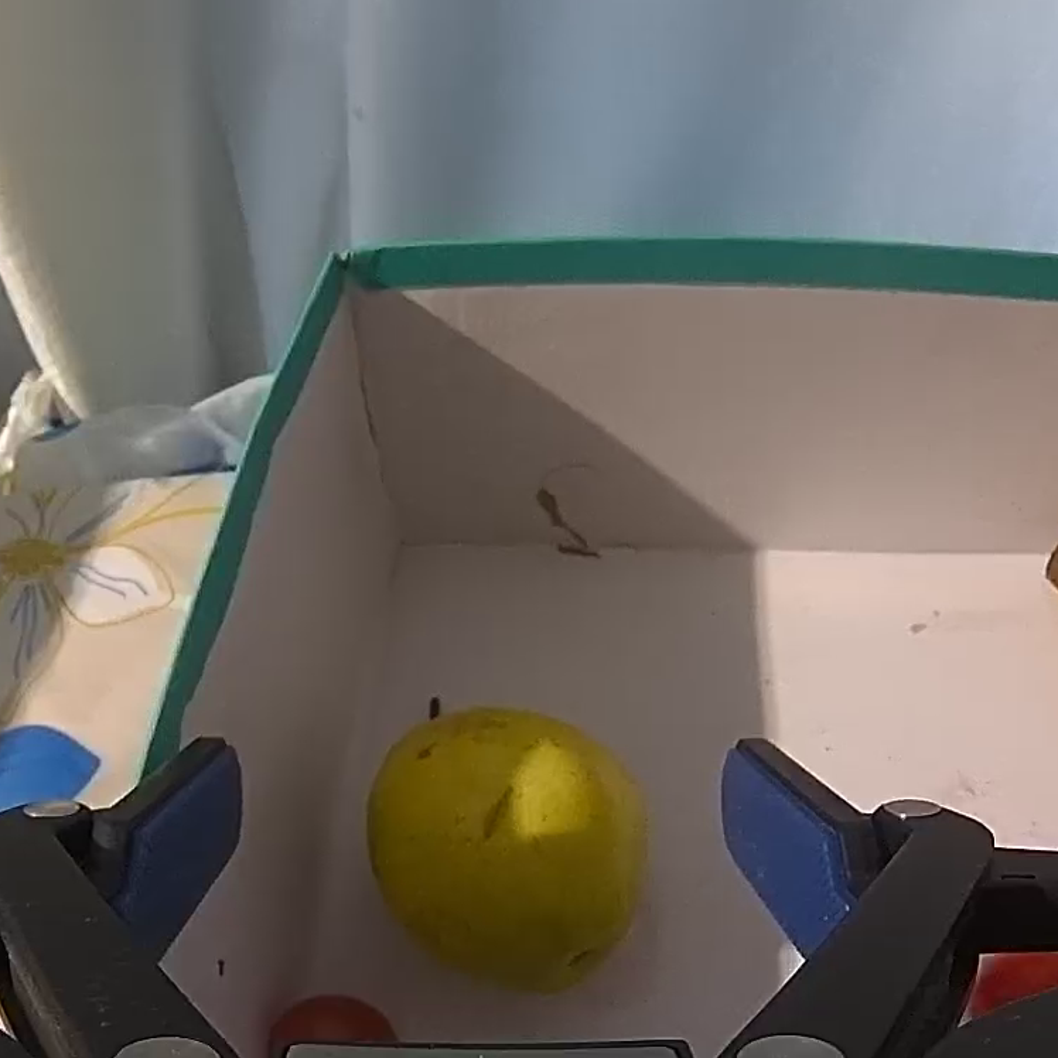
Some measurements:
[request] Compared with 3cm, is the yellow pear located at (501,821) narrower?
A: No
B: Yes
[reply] A: No
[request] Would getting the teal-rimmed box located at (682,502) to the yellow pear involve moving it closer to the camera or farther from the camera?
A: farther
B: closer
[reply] B: closer
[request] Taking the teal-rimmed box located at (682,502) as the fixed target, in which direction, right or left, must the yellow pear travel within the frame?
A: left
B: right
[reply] B: right
